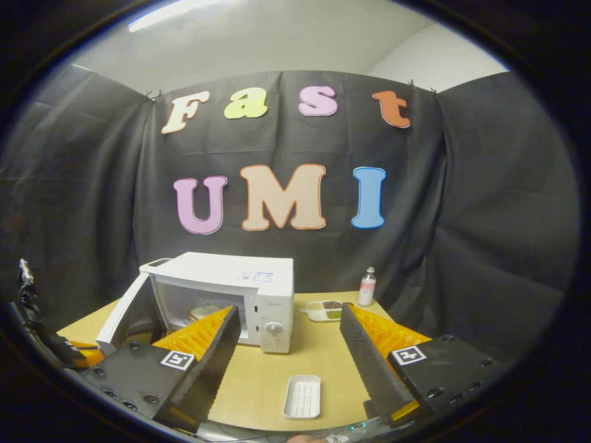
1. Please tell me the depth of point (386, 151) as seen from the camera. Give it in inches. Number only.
31.6
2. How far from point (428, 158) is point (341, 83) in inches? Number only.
24.4
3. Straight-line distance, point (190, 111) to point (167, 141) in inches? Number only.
8.9
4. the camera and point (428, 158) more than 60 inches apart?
No.
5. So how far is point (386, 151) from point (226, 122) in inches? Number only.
30.7
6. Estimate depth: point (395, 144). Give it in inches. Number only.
31.3
